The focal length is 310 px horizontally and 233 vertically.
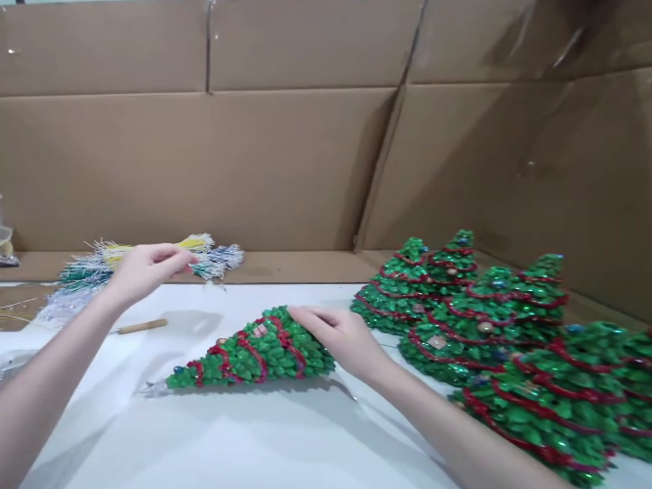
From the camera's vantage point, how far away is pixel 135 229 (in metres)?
0.596

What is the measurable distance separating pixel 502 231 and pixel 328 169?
0.427 meters

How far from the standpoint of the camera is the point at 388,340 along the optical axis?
1.616 ft

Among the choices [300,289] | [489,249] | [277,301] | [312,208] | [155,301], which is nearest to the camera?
[155,301]

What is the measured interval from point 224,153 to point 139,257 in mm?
416

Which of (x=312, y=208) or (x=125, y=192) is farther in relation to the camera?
(x=312, y=208)

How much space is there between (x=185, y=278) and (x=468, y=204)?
626mm

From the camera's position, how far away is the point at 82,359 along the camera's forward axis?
21.0 centimetres

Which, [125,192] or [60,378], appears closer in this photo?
[60,378]

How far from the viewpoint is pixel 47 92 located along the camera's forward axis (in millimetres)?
408

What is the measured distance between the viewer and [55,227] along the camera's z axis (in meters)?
0.525

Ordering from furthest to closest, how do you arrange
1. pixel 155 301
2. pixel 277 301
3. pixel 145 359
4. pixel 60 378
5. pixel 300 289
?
pixel 300 289 → pixel 277 301 → pixel 155 301 → pixel 145 359 → pixel 60 378

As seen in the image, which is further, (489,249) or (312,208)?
(489,249)

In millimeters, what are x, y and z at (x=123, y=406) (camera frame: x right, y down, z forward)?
(-191, 223, 266)

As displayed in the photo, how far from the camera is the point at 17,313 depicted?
0.333 m

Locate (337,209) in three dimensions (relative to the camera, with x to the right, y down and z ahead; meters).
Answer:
(0.021, -0.102, 0.746)

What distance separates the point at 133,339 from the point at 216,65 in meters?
0.621

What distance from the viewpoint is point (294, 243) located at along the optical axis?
759mm

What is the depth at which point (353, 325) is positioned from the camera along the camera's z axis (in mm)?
346

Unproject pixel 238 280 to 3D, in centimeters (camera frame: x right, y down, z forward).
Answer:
(-15.4, 9.4, 57.8)

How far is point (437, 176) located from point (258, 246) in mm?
404

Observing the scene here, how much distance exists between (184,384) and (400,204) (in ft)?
2.104

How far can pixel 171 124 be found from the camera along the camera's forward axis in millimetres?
530
